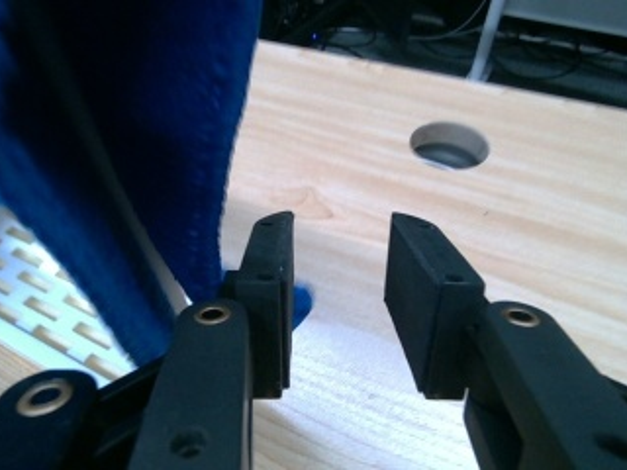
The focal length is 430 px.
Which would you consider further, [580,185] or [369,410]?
[580,185]

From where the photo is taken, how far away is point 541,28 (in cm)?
165.1

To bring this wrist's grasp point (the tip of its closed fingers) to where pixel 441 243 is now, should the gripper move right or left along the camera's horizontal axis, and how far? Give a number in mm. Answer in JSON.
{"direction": "right", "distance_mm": 20}

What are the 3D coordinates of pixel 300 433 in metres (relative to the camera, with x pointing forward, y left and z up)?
(0.162, 0.005, -0.076)

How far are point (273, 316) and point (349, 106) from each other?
0.843ft

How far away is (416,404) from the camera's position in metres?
0.169

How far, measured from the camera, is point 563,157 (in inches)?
10.44

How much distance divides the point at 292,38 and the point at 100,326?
1589mm

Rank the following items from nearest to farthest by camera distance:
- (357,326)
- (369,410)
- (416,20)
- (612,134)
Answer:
(369,410) < (357,326) < (612,134) < (416,20)

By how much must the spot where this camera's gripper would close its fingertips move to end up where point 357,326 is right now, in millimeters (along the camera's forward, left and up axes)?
(80, -13, -35)

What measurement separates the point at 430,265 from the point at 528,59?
1857 mm

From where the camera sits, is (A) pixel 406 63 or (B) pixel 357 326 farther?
(A) pixel 406 63

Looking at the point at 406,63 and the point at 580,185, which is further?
the point at 406,63

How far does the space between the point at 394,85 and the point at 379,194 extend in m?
0.123

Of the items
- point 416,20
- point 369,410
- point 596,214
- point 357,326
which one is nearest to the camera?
point 369,410

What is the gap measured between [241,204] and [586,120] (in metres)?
0.239

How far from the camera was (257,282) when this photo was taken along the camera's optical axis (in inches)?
2.98

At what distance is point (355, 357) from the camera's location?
0.182 m

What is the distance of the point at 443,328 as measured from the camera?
7.7 centimetres

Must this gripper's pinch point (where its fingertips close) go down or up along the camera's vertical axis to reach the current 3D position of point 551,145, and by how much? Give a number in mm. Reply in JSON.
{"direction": "up", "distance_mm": 63}

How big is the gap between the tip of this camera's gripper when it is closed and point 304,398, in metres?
0.084

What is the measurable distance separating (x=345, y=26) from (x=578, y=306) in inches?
74.37

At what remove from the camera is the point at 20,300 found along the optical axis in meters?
0.191

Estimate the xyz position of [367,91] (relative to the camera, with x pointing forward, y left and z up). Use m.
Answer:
(0.322, -0.041, 0.109)

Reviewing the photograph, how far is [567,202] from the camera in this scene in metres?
0.239

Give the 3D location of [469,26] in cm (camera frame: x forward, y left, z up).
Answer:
(168.3, -61.6, 82.6)

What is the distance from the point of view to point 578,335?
186 mm
